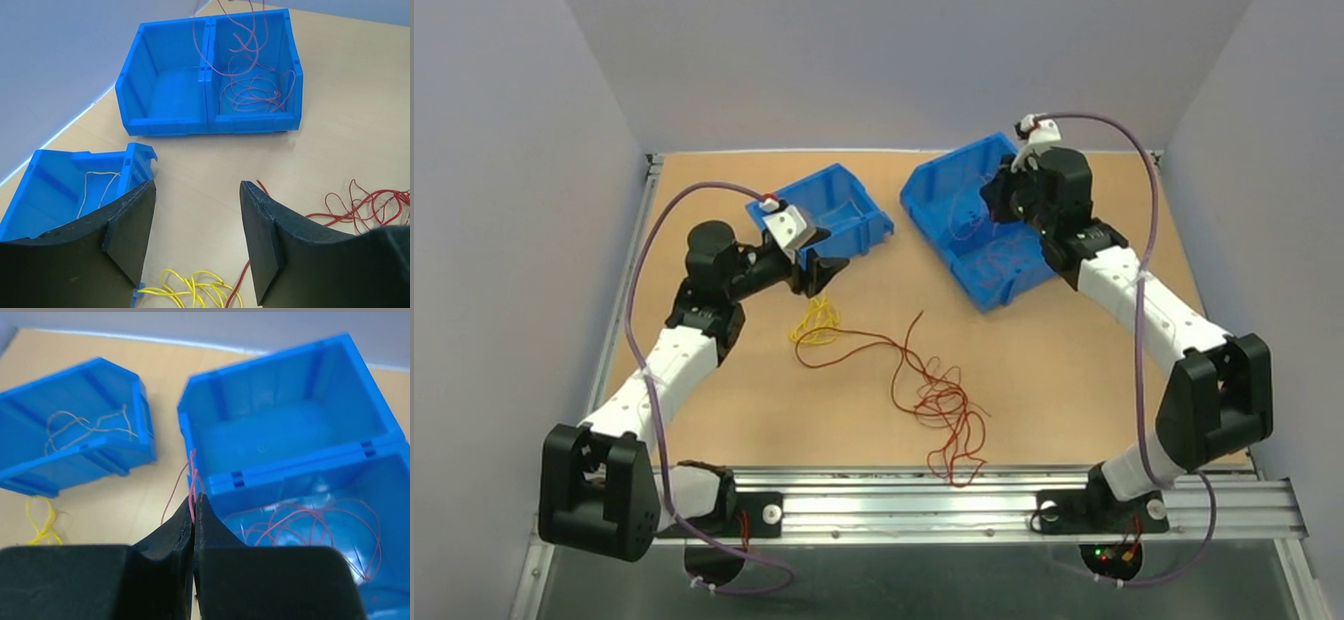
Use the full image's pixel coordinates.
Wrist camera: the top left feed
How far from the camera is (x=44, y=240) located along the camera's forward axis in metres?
0.063

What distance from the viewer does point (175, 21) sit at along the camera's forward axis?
0.513 m

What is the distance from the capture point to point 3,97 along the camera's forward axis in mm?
428

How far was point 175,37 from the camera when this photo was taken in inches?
21.06

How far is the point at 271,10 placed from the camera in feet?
1.587

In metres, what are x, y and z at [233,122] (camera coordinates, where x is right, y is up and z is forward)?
(0.043, 0.059, 0.419)

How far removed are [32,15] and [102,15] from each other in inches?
5.50

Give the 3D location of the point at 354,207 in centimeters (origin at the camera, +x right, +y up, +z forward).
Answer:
(21.5, -7.2, 36.1)

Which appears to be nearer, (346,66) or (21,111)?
(21,111)

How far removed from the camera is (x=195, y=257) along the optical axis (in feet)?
1.155

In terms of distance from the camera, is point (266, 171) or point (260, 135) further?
point (260, 135)

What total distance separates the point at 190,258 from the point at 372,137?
0.362m

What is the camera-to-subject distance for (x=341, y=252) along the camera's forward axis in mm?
43

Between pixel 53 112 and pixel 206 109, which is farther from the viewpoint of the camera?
pixel 53 112

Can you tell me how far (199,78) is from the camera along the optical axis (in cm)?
39.7

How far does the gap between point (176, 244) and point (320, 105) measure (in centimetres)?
36.6

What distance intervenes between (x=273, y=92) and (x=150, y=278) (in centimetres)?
40.4
